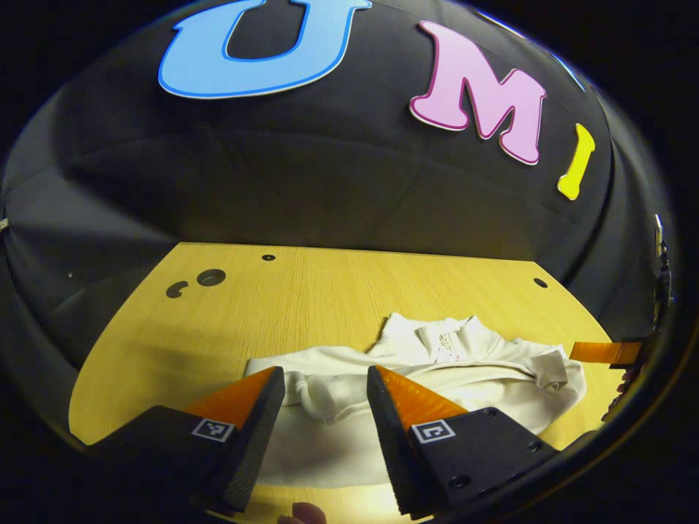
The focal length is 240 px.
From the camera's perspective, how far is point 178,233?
15.91 inches

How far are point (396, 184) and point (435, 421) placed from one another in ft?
1.297

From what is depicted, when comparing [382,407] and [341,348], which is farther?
[341,348]

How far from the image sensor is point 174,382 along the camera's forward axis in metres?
0.171

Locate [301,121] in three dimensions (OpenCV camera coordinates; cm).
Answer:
(-6.5, -23.7, 28.2)

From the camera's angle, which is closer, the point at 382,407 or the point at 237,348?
the point at 382,407

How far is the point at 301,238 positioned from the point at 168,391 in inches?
15.39

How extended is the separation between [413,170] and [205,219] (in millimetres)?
409

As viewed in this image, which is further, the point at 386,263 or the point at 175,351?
the point at 386,263

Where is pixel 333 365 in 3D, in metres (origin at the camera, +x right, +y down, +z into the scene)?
(-0.016, 0.135, 0.242)

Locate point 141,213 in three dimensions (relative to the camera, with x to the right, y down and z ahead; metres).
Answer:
(-0.428, -0.121, 0.331)

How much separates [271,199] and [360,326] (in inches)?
11.30

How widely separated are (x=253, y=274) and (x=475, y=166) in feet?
1.556

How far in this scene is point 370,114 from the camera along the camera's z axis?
28.6 centimetres

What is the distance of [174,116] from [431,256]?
621 mm

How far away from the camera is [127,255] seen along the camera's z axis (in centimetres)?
33.3

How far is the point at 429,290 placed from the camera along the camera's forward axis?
420mm

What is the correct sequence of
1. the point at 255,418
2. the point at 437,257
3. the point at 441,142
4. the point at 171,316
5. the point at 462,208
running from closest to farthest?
the point at 255,418
the point at 171,316
the point at 441,142
the point at 462,208
the point at 437,257

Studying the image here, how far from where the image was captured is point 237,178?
1.118ft

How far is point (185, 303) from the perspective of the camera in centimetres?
28.6

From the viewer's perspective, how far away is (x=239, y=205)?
1.268ft

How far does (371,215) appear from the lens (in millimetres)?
438

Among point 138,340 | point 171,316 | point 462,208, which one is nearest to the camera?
point 138,340
